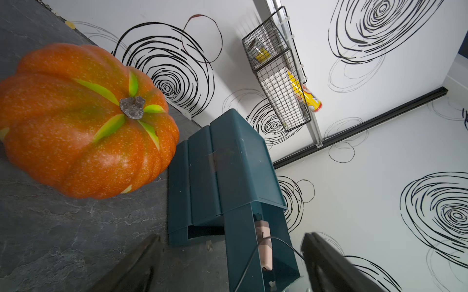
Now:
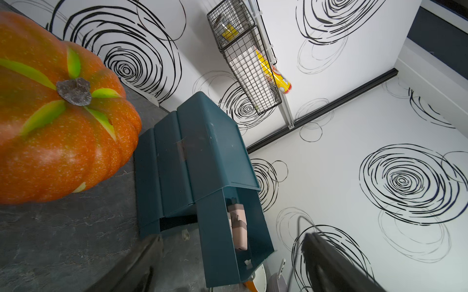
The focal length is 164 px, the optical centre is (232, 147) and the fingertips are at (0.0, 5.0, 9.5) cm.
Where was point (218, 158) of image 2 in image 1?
[247, 173]
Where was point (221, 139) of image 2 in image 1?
[250, 154]
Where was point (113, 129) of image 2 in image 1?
[158, 140]
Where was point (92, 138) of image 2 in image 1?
[142, 147]
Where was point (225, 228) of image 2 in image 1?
[252, 244]
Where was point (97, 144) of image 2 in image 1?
[145, 152]
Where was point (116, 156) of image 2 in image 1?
[158, 164]
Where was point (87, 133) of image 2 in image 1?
[139, 142]
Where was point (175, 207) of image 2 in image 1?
[203, 216]
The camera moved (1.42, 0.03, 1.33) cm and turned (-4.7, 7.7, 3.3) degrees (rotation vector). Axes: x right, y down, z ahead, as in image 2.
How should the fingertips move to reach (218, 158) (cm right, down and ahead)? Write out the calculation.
In image 1: (247, 173)
Lens distortion: small
With the camera's turn undone = (247, 173) rotated by (4.7, -7.7, -3.3) degrees = (226, 159)
Parallax in x = 226 - 218 = 8 px, too small to triangulate
Depth: about 28.5 cm
Right of the camera = (x - centre x) * depth / focal length = (218 - 232) * 28.5 / 164 = -2.4 cm
Down from the camera = (y - centre y) * depth / focal length = (158 - 147) * 28.5 / 164 = 1.9 cm
From the fingertips = (right, down, depth) - fingertips = (-2.4, 1.9, 28.5) - (0.0, 5.0, 9.5) = (-2.4, -3.1, 19.0) cm
If I closed now, would that point be between the fingertips? no
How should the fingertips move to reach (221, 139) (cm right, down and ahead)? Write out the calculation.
In image 1: (250, 154)
Lens distortion: small
With the camera's turn undone = (250, 154) rotated by (4.7, -7.7, -3.3) degrees = (228, 140)
Parallax in x = 228 - 221 = 7 px, too small to triangulate
Depth: about 33.0 cm
Right of the camera = (x - centre x) * depth / focal length = (221 - 232) * 33.0 / 164 = -2.2 cm
Down from the camera = (y - centre y) * depth / focal length = (139 - 147) * 33.0 / 164 = -1.6 cm
From the fingertips = (right, down, depth) - fingertips = (-2.2, -1.6, 33.0) - (0.0, 5.0, 9.5) = (-2.2, -6.6, 23.5) cm
If I closed now, would that point be between the fingertips? no
